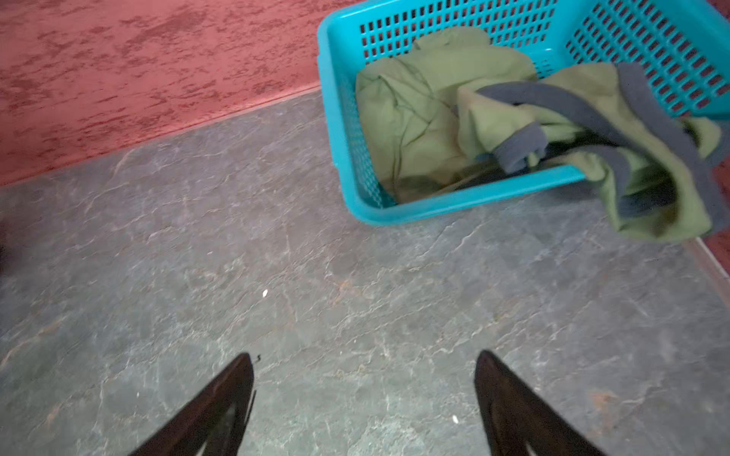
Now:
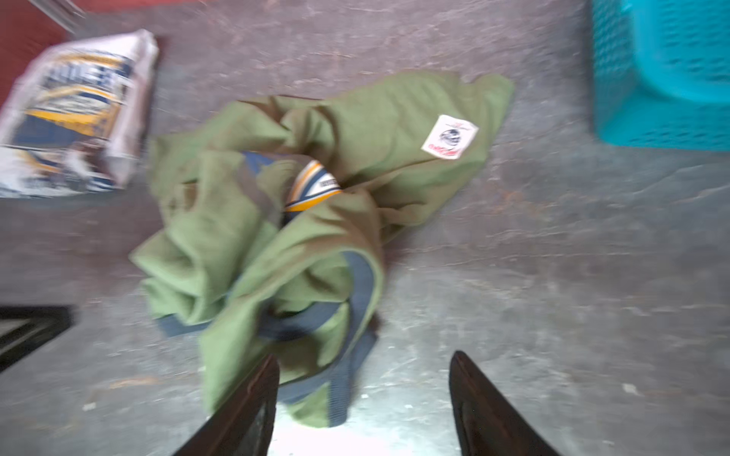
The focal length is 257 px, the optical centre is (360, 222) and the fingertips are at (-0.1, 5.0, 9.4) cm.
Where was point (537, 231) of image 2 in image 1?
[367, 310]
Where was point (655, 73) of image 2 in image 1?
[356, 213]
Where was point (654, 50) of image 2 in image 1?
[353, 196]
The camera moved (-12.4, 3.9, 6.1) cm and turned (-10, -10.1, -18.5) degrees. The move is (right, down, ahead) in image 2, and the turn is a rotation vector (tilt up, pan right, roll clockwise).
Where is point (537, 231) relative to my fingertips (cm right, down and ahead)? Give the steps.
Match in image 1: (367, 310)
Lens distortion: small
Corrected for the turn = (367, 310) rotated by (10, 10.1, 18.5) degrees = (390, 268)
Shift in x = 390 - 537 = -147 px
Pixels from centre = 390 - 360 = 30 px
Depth = (focal length * move right - pixels from centre * move ahead) / shift = (257 * (-12.4) - 30 * 6.1) / (-147) = (-3186.8 - 183) / (-147) = -3369.8 / (-147) = 22.9 cm
Right of the camera = (x - centre x) * depth / focal length = (537 - 360) * 22.9 / 257 = 15.8 cm
Down from the camera = (y - centre y) * depth / focal length = (231 - 222) * 22.9 / 257 = 0.8 cm
Offset = (right, down, depth) - fingertips = (15.8, 0.8, 22.9) - (-0.1, 5.0, 9.4) = (15.9, -4.2, 13.5) cm
Is that point where the fingertips would close? no
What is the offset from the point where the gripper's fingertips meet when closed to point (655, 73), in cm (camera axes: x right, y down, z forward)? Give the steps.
Match in image 1: (356, 213)
Lens distortion: small
Corrected for the turn = (356, 213) rotated by (10, 10.1, 18.5) degrees = (412, 174)
Shift in x = 412 - 655 = -243 px
Pixels from centre = 412 - 360 = 52 px
Depth = (focal length * move right - pixels from centre * move ahead) / shift = (257 * (-12.4) - 52 * 6.1) / (-243) = (-3186.8 - 317.2) / (-243) = -3504 / (-243) = 14.4 cm
Right of the camera: about 16.6 cm
Down from the camera: about -7.9 cm
Offset = (right, down, depth) - fingertips = (16.6, -7.9, 14.4) - (-0.1, 5.0, 9.4) = (16.7, -12.9, 5.0) cm
Is that point where the fingertips would close? no
